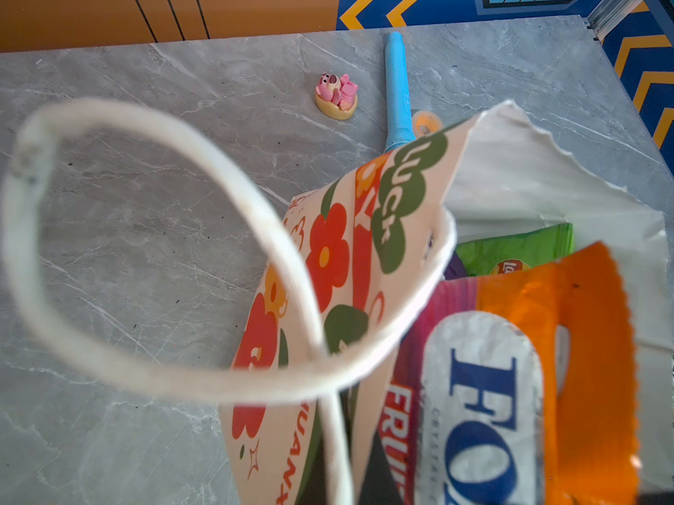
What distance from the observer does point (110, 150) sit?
364 mm

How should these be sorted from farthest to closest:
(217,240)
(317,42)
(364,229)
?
(317,42) > (217,240) > (364,229)

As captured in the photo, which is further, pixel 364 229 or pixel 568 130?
pixel 568 130

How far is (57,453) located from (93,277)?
158mm

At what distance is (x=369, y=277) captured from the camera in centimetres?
9.6

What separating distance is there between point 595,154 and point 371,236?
0.591m

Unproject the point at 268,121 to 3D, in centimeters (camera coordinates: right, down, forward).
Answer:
(-9.5, -17.2, 40.2)

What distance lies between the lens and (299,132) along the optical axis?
1.323 feet

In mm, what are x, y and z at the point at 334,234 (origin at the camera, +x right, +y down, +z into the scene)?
(-1, -8, 129)

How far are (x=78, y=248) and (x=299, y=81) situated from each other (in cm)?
34.3

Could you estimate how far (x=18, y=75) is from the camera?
37.3 centimetres

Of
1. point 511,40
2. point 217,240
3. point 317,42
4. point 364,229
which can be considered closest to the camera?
point 364,229

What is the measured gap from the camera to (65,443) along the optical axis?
290mm

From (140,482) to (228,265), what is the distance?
0.211 m

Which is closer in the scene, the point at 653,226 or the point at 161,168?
the point at 653,226

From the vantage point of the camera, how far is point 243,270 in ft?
1.143

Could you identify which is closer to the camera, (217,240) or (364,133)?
(217,240)

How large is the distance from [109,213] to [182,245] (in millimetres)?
90

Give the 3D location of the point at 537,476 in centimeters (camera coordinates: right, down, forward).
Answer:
(5.3, 5.5, 7.3)

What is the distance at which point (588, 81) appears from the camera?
510 mm

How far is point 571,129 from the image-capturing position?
1.557ft

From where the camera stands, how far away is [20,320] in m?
0.310

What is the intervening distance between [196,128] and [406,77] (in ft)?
1.001
